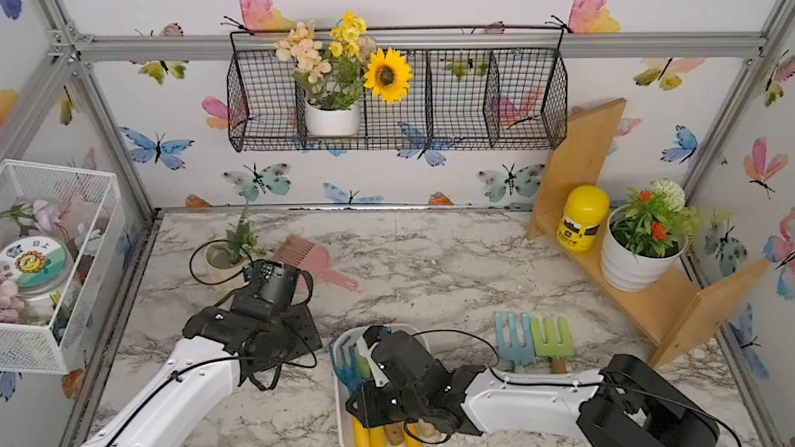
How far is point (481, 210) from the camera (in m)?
1.260
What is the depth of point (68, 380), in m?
0.987
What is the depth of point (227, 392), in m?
0.566
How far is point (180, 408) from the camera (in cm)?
50.0
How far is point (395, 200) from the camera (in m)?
1.276
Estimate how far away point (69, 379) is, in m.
0.987
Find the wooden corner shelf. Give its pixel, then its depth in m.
(667, 318), 0.956 m
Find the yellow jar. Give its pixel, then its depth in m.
(587, 205), 0.995 m
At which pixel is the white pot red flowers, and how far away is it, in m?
(645, 233), 0.885 m
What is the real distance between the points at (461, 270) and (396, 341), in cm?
42.5
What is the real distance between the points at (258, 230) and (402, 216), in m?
0.316
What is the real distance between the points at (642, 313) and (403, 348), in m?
0.498
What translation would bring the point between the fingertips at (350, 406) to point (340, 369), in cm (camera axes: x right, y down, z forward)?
-1.8, -5.7, 1.5
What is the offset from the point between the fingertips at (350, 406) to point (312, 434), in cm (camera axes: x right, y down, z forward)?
-6.4, 5.0, 1.4
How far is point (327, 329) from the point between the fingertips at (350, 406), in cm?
18.6
